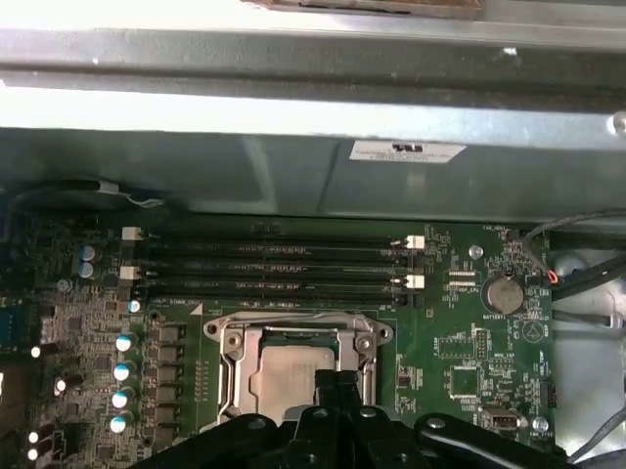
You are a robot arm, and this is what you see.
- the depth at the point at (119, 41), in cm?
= 7
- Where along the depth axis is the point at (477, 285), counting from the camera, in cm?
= 22
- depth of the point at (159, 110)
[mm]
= 69
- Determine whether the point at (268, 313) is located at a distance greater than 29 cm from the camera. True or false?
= False.
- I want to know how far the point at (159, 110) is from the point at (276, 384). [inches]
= 7
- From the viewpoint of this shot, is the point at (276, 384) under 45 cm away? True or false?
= True.
